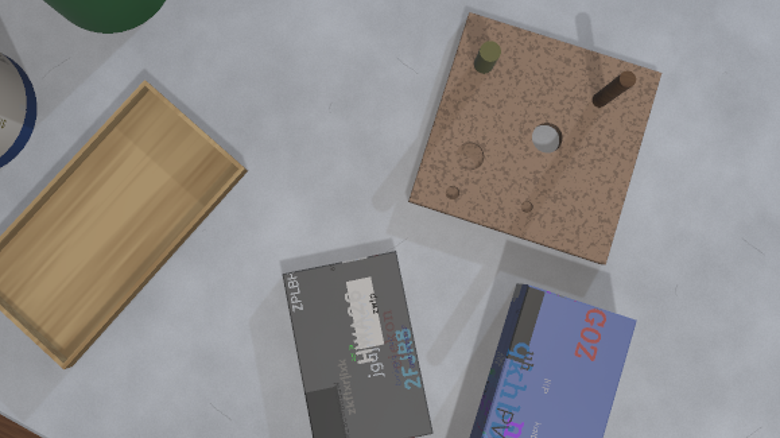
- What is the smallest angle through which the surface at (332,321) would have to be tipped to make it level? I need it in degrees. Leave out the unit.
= 0
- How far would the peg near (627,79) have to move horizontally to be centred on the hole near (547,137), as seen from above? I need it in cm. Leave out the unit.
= 3
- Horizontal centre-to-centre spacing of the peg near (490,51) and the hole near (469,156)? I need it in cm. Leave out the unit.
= 5
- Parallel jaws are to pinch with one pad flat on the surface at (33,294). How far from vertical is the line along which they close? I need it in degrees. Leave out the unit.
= 0
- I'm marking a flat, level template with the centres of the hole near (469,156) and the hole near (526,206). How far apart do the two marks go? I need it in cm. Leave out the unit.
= 4
